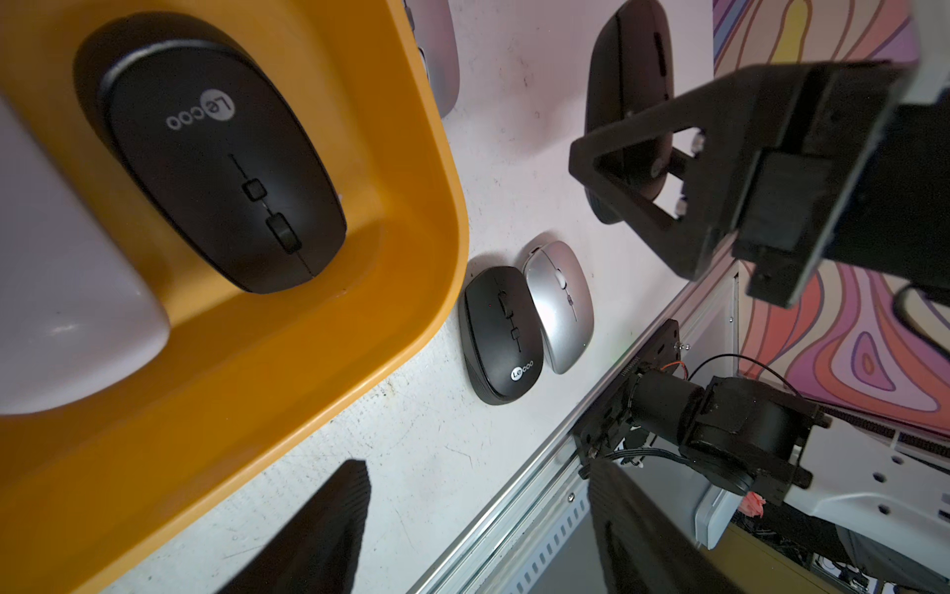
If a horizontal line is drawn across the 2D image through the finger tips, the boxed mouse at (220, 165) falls above it.
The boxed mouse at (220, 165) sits 0.131 m from the gripper's fingertips.
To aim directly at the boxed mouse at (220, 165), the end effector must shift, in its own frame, up.
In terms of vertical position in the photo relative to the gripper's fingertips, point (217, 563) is further down.
